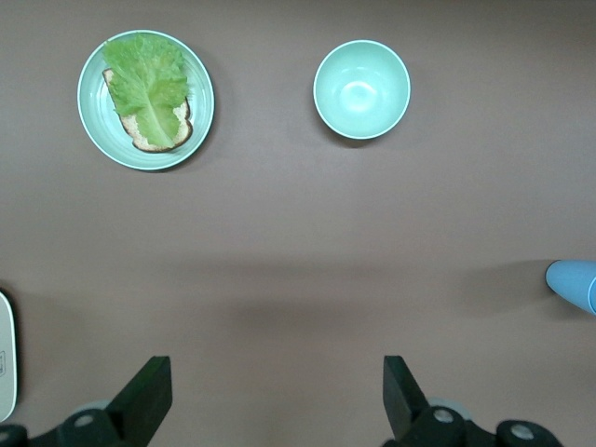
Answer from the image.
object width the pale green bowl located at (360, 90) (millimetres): 135
